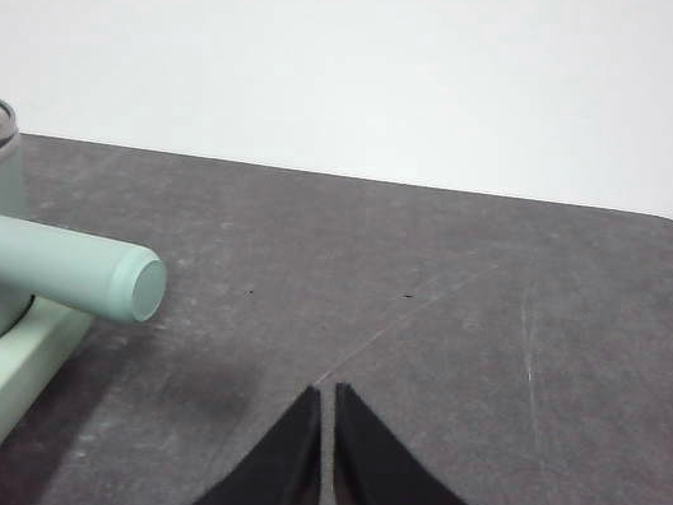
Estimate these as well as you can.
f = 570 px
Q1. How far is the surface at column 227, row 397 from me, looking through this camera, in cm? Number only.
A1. 33.5

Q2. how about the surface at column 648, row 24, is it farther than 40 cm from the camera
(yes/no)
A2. Yes.

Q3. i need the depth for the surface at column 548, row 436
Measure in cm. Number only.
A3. 34.2

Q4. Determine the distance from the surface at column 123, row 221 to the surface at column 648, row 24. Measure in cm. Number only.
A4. 59.9

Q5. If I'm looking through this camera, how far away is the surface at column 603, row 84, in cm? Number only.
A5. 68.1

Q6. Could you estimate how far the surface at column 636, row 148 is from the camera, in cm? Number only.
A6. 71.3

